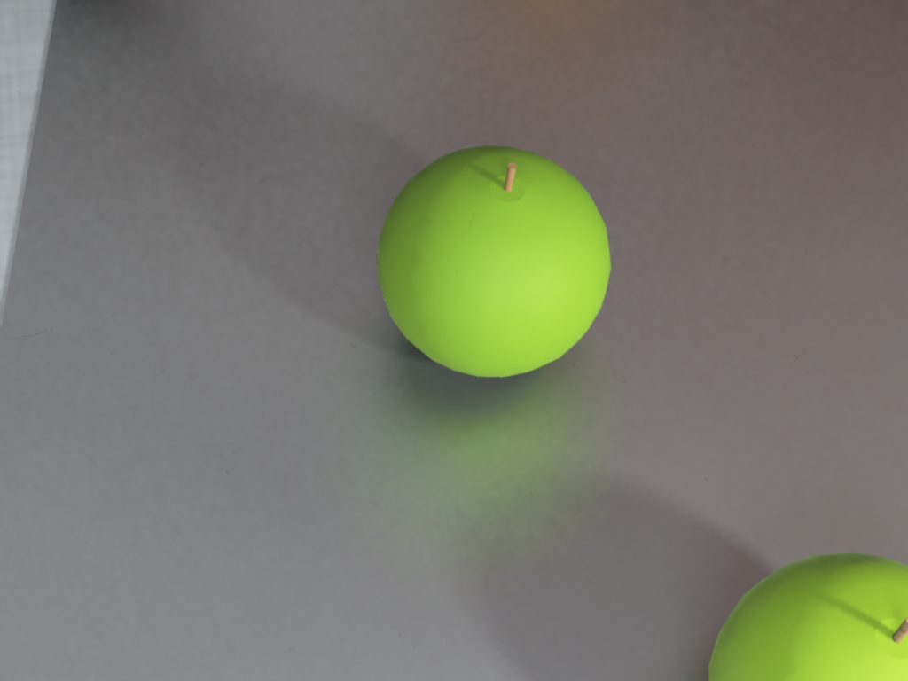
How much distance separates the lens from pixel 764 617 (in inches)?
15.23

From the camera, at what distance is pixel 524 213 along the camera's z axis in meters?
0.448

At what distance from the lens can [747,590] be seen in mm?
457

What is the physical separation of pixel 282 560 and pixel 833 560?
0.528 ft

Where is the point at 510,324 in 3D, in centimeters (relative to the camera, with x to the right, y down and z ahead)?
(1.7, -0.5, 44.9)

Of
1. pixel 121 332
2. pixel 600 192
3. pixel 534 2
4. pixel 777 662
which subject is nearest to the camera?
pixel 777 662

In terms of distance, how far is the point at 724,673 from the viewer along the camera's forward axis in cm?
39.1

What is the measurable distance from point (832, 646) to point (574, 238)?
0.480 feet

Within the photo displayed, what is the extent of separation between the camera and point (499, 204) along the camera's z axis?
1.471 feet

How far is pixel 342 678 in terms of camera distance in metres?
0.426

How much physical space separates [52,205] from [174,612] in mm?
164

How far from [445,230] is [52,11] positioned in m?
0.224

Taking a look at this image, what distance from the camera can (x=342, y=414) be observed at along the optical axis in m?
0.480

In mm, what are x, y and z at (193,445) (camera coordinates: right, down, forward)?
(-82, 33, 467)

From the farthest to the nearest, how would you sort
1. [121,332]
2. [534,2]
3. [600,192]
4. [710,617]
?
1. [534,2]
2. [600,192]
3. [121,332]
4. [710,617]

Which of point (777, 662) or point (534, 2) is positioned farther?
point (534, 2)

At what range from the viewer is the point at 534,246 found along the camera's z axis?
0.445 meters

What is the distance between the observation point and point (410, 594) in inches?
17.49

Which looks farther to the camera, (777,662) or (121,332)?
(121,332)

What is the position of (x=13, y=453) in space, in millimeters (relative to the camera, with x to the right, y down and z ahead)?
(-136, 35, 459)

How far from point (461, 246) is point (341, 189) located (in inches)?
4.18

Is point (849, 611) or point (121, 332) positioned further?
point (121, 332)

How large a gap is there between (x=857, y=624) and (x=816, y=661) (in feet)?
0.048
